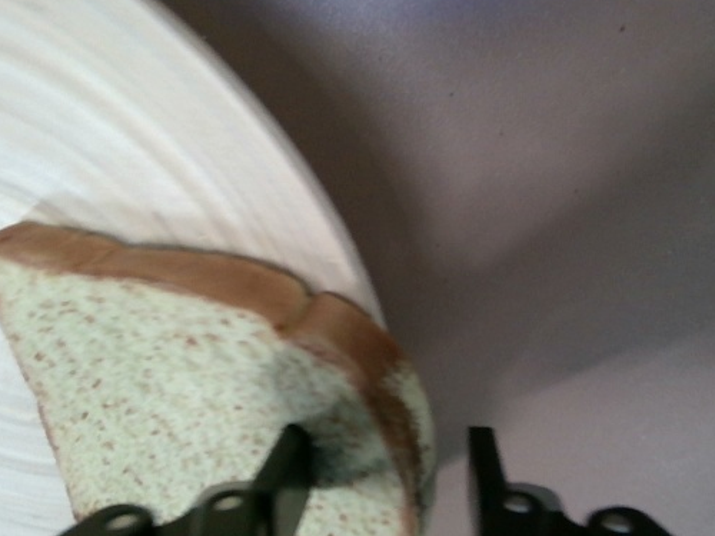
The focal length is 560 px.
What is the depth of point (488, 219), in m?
0.166
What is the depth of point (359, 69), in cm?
15.1
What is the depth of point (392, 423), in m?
0.141
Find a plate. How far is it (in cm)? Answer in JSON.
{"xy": [113, 127], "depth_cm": 14.1}
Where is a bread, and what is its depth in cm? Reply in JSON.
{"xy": [170, 360], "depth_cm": 15.1}
